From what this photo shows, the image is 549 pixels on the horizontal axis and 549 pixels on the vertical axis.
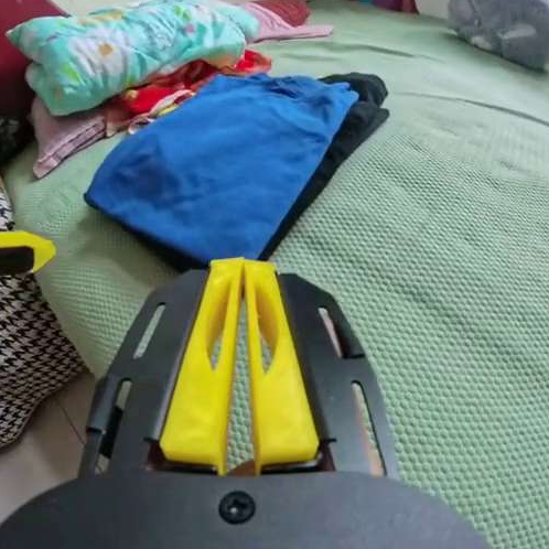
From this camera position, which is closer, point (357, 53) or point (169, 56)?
point (169, 56)

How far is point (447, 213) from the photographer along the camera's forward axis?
0.286m

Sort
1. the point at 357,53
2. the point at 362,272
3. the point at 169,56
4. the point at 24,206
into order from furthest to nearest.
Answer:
1. the point at 357,53
2. the point at 169,56
3. the point at 24,206
4. the point at 362,272

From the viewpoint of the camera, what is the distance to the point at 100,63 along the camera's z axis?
382 mm

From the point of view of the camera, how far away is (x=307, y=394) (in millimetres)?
72

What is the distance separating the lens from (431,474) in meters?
0.160

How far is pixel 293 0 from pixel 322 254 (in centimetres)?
108.5

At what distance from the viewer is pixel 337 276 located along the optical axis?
0.869ft

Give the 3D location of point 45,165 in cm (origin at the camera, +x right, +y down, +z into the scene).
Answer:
(-39.7, -19.2, 42.4)

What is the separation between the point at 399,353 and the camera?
0.709 feet

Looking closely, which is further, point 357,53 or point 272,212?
point 357,53

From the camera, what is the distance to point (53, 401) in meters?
0.649

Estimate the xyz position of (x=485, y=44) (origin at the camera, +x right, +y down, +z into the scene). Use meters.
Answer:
(0.667, -0.694, 0.660)

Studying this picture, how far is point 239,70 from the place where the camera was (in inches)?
22.89

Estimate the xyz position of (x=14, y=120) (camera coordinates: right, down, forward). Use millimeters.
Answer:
(-538, -326, 449)

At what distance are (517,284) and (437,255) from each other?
3.24 inches

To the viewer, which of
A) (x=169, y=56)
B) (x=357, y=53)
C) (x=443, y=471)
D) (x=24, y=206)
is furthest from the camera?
(x=357, y=53)

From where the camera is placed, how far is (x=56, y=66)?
34.5cm

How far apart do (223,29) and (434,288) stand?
2.010 feet

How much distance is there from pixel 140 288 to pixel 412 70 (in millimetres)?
667

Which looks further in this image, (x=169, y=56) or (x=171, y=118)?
(x=169, y=56)

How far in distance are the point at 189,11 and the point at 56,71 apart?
0.969 feet

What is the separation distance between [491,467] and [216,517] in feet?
0.691
